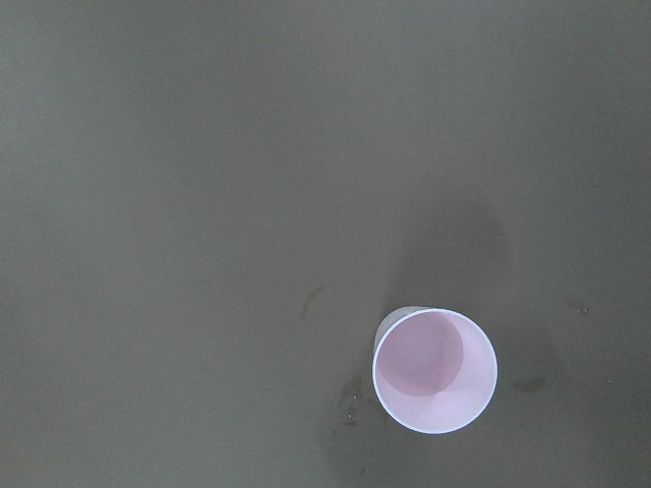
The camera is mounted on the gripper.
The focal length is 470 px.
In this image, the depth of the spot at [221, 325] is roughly 372 mm.
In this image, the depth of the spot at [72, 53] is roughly 375 mm.
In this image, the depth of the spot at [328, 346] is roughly 372 mm.
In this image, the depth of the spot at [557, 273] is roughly 371 mm.
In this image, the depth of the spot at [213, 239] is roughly 373 mm.
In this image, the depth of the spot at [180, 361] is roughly 373 mm.
